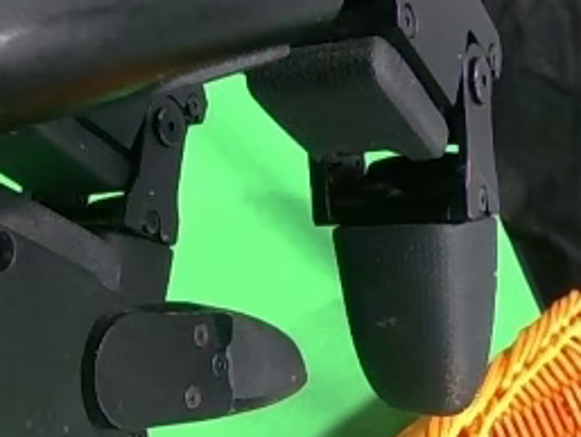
Estimate the camera's range to point (x=304, y=168). Answer: Its depth is about 39.9cm.
How far is point (x=523, y=433) from me, looking through this camera? Answer: Approximately 41.0cm.
Of point (x=16, y=429) and point (x=532, y=420), which is a longer way from the camera? Answer: Farther: point (x=532, y=420)
Depth reading at point (x=80, y=365)? Answer: It's roughly 9.7cm from the lens.
Checking: how far is point (x=218, y=180) from my camera right now? Answer: Maybe 35.2cm.
the depth at point (x=5, y=338)? Answer: It's roughly 8.8cm from the lens.
